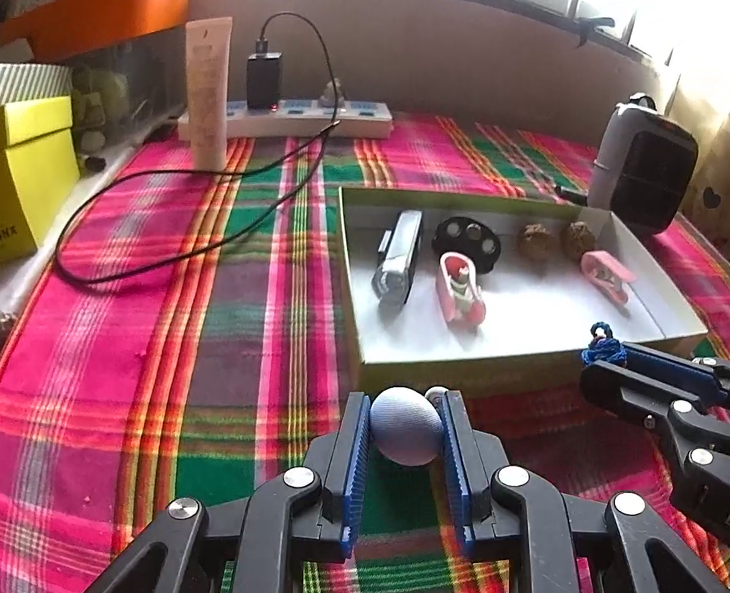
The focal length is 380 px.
Ranking the spot at pixel (701, 200) and the green-rimmed white box at pixel (466, 373) by depth, the farther comes out as the spot at pixel (701, 200).
In this image, the depth of the pale blue-grey egg-shaped ball at pixel (406, 431) is roughly 4.1 inches.
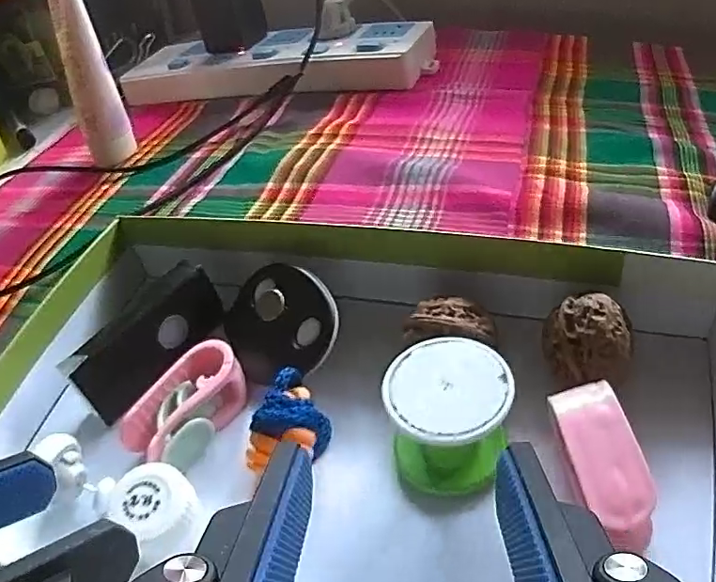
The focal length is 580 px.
Ranking the green spool at pixel (447, 420) and the spot at pixel (530, 191) by depth, the farther comes out as the spot at pixel (530, 191).
In this image, the depth of the spot at pixel (460, 501) is roughly 6.0 inches.
